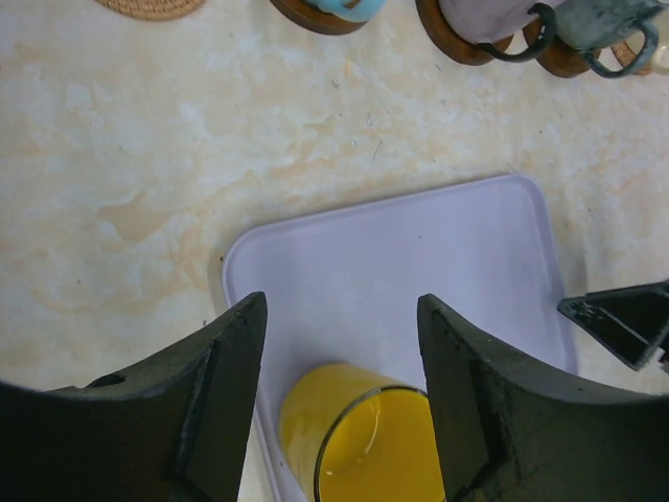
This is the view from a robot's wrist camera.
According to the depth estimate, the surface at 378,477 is 10.5 in from the camera.
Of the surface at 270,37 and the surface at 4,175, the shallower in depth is the surface at 4,175.
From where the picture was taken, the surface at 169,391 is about 2.7 in away.
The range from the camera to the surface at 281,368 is 11.1 in.
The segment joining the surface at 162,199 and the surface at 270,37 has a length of 5.6 in.
